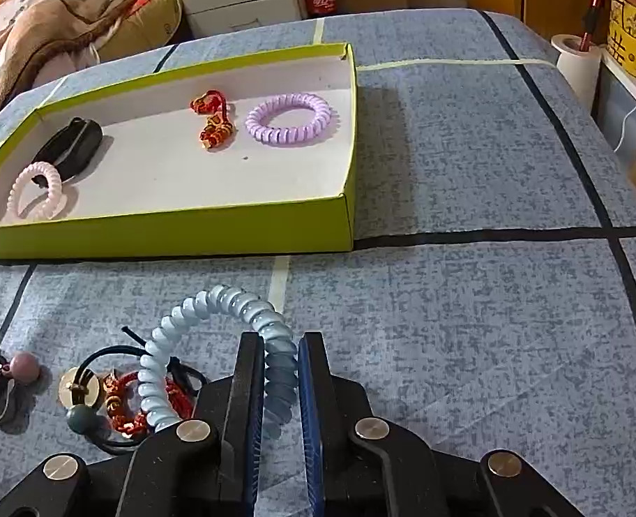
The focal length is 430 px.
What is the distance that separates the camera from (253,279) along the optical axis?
7.38 inches

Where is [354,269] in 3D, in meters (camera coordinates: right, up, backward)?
(0.016, -0.005, -0.182)

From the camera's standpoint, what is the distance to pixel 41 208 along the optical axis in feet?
0.765

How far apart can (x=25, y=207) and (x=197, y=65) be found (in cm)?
16.3

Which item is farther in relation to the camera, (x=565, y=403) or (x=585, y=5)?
(x=585, y=5)

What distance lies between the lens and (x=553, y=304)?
0.504 ft

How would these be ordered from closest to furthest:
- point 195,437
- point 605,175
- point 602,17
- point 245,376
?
point 195,437, point 245,376, point 605,175, point 602,17

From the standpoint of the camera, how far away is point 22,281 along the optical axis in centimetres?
21.0

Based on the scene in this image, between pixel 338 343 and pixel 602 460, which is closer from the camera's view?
pixel 602 460

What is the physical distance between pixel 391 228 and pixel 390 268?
0.076 feet

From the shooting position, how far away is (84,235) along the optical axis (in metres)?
0.192

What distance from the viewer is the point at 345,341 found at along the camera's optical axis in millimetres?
162

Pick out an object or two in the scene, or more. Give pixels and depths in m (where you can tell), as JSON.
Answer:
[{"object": "lime-green tray", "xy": [169, 235], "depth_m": 0.187}, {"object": "light blue coil tie", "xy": [210, 329]}]

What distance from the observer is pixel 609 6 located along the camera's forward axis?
70.1 centimetres

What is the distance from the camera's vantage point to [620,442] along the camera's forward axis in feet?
0.373

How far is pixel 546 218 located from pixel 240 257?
14.5 cm

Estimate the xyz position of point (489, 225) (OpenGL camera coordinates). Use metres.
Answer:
(0.078, 0.014, -0.183)

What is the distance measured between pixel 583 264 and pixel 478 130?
10.3cm
